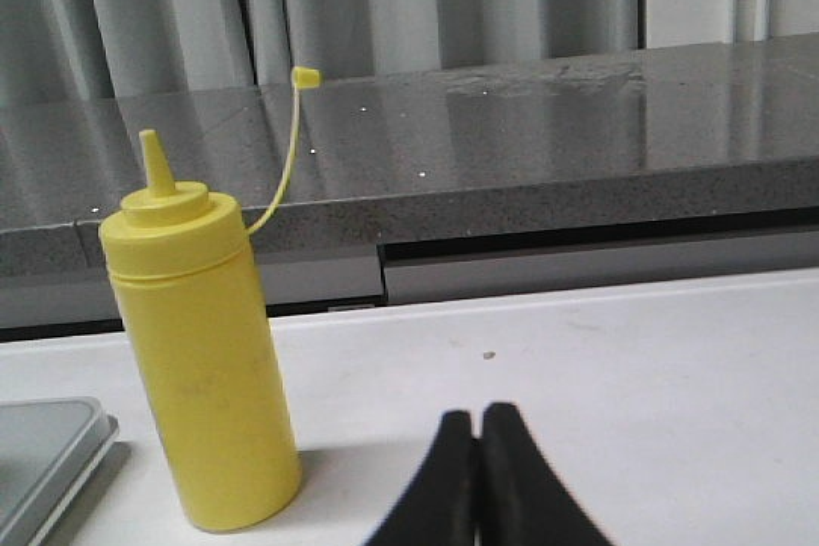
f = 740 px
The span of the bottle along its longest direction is 20 cm.
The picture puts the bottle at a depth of 33 cm.
